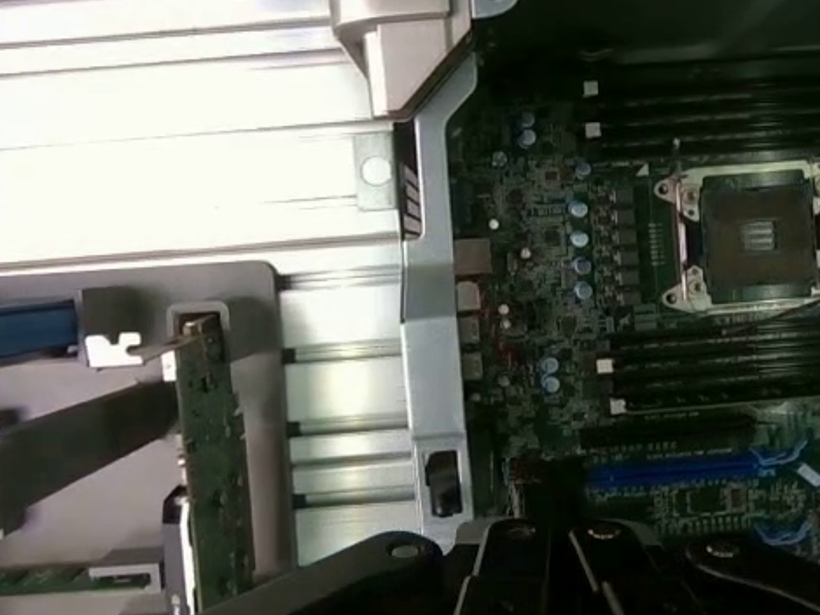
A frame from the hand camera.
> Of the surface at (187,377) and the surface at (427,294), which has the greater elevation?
surface at (427,294)
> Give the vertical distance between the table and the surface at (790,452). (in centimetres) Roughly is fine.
2
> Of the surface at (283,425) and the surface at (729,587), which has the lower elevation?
surface at (283,425)
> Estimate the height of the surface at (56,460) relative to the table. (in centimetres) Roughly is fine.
11
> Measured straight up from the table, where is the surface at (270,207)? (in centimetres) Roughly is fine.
0
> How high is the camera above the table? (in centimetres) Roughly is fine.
37
